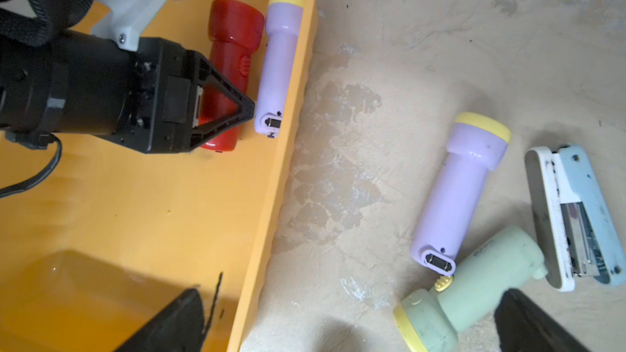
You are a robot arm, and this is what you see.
<question>Turn the image a quarter turn counterclockwise. Which of the stapler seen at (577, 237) or the lilac flashlight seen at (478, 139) would then be further right?</question>
<answer>The stapler</answer>
<question>If you pan a magnifier downward starting at the photo's top edge, which of the stapler or the lilac flashlight does it pass over first?</question>
<answer>The lilac flashlight</answer>
<question>Turn the picture upside down. Is the stapler now to the right or left of the lilac flashlight?</question>
<answer>Left</answer>
<question>If the image were flipped only top to bottom, which side of the lilac flashlight would the stapler be on, left or right?</question>
<answer>Right</answer>
